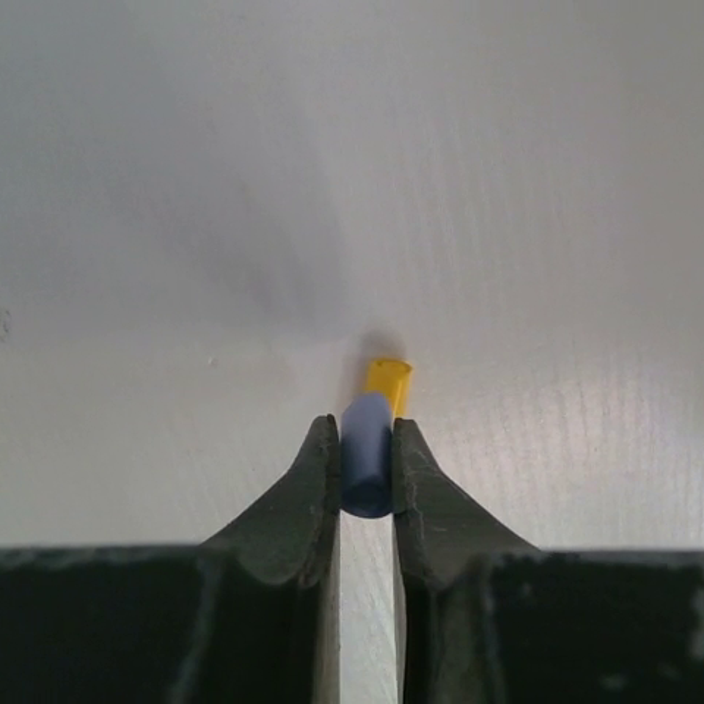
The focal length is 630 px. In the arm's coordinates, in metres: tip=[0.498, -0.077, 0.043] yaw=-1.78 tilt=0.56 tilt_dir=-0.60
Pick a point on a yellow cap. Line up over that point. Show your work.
Yellow cap: pixel (389, 373)
Going straight down, the gripper lands at: (349, 386)
Error right in the image ≈ 0.010 m
Error up in the image ≈ 0.005 m
Image right, in the arm's axes = (cos(yaw), sin(yaw)) = (cos(-1.78), sin(-1.78)) = (-0.208, -0.978)
Image up, in the arm's axes = (-sin(yaw), cos(yaw)) = (0.978, -0.208)
Move = error right × image right + error up × image up = 0.010 × (-0.208, -0.978) + 0.005 × (0.978, -0.208) = (0.003, -0.011) m
Target = tip + move = (0.498, -0.077) + (0.003, -0.011) = (0.501, -0.088) m
Length of the move = √(0.003² + (-0.011)²) = 0.011 m
Already lined up (within 0.02 m)? 0.011 < 0.02, so yes
